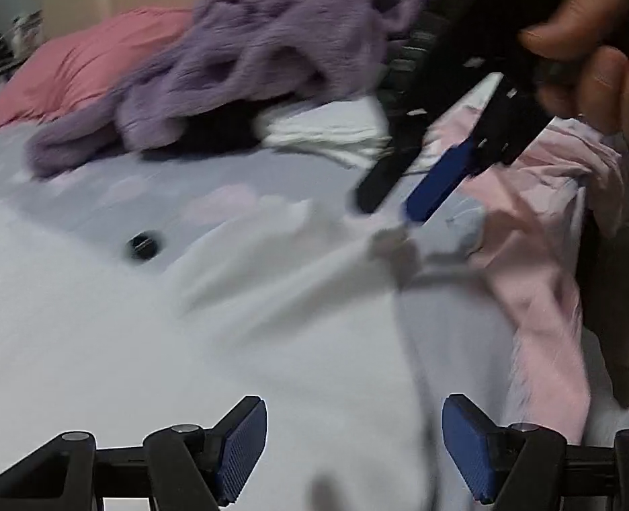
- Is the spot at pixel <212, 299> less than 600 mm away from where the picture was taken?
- yes
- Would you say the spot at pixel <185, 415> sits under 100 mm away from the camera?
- no
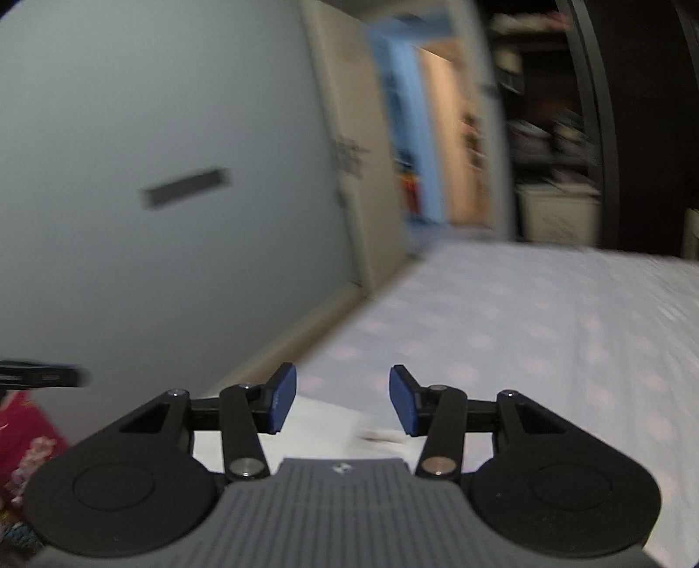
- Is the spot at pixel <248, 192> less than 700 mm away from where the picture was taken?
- no
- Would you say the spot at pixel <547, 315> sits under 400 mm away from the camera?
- no
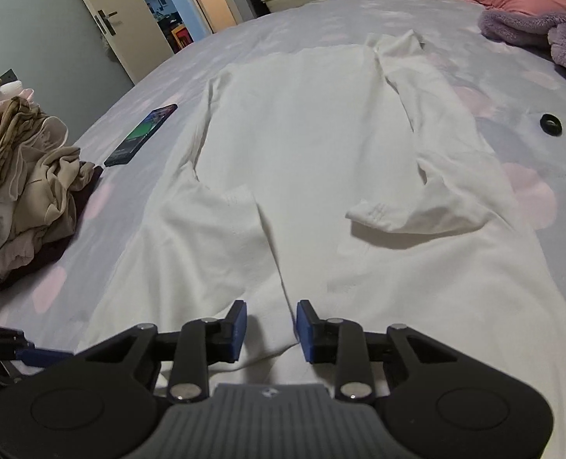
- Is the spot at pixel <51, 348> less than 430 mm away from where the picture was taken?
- yes
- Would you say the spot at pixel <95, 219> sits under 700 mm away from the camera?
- yes
